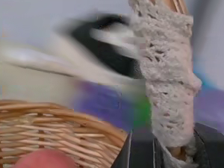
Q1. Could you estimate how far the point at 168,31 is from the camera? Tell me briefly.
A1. Roughly 2.8 inches.

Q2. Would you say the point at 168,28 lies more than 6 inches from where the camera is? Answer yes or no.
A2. No.

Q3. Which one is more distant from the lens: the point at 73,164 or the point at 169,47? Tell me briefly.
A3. That's the point at 73,164.

